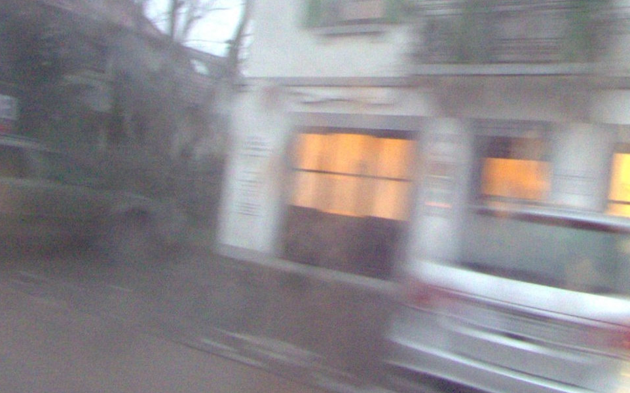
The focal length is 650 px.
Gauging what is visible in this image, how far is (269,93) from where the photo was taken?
11488 mm

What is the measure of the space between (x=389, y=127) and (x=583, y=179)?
325cm

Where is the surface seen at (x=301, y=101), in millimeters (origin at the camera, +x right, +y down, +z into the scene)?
(-183, -1589, 11428)

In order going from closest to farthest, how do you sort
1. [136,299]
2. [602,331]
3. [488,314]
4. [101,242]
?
[602,331]
[488,314]
[136,299]
[101,242]

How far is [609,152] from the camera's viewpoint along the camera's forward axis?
25.6 feet

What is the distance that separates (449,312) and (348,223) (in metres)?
6.83

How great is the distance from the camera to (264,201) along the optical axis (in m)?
11.9

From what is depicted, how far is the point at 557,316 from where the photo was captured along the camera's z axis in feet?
10.7

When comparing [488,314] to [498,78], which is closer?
[488,314]

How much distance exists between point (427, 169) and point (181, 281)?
377 centimetres

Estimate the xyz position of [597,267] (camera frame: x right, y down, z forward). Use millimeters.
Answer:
(1532, 367, 3300)

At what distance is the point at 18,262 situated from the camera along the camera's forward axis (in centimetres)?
954

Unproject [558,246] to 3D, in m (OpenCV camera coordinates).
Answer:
(1.43, 0.28, 3.61)

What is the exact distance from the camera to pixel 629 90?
25.2 feet

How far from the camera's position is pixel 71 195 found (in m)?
10.3

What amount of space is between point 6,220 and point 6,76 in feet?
31.4

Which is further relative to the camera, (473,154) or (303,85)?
(303,85)

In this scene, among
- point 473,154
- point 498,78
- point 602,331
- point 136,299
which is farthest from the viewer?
point 473,154

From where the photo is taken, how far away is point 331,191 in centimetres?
1100

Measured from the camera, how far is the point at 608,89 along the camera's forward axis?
25.6 feet

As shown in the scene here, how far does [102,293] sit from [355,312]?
2.88m

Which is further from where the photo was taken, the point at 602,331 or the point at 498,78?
the point at 498,78

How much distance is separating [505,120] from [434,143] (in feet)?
3.85
